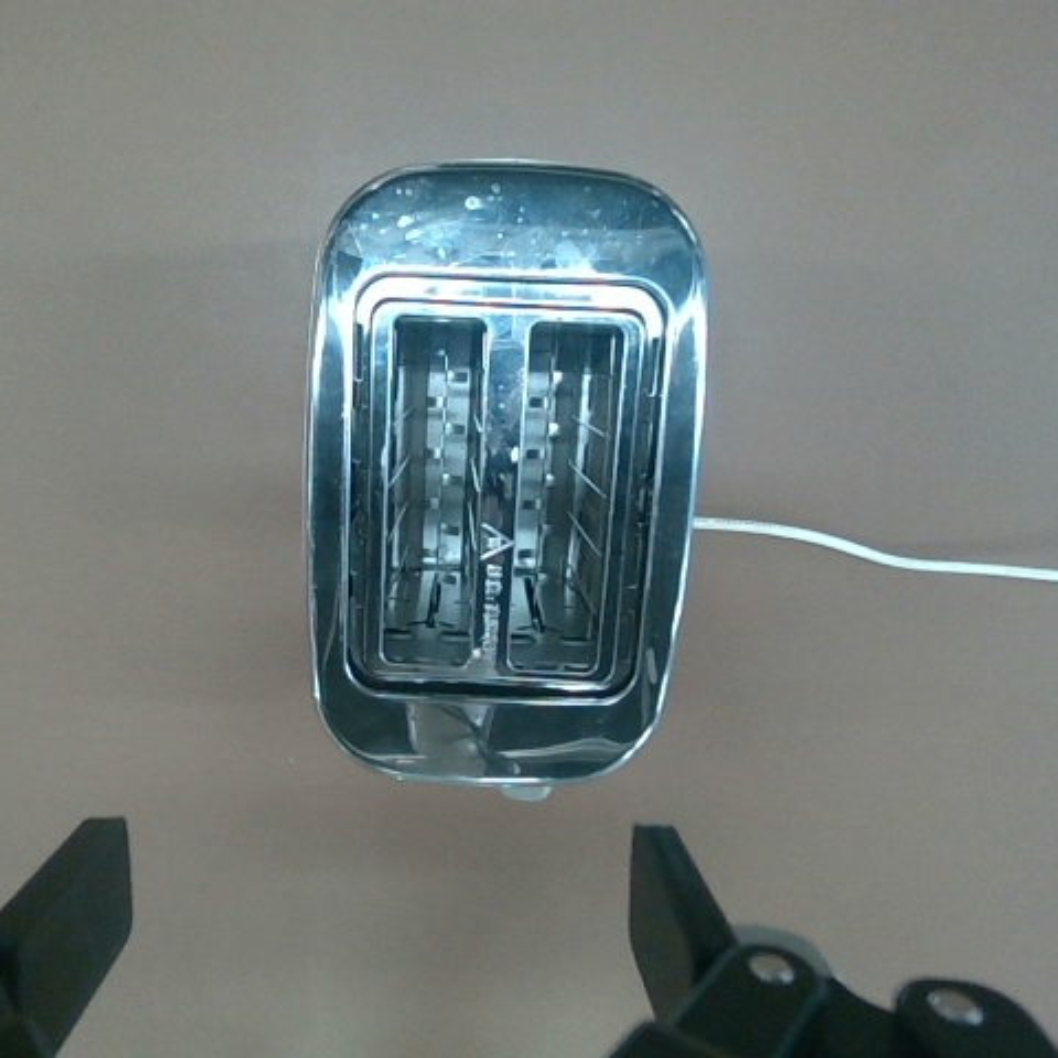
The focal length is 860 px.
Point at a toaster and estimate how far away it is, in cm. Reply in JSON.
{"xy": [501, 530], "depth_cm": 33.9}
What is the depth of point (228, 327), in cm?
50.1
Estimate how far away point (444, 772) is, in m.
0.358
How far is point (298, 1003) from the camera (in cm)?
59.7
